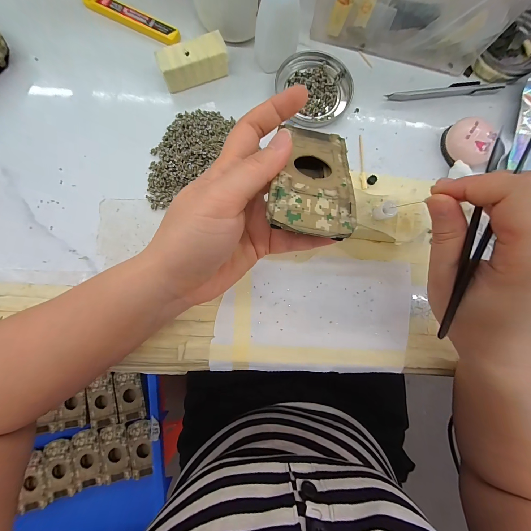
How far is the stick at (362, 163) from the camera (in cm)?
25.1
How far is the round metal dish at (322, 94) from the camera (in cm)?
25.5
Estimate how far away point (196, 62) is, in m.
0.225
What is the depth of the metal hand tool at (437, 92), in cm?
26.1
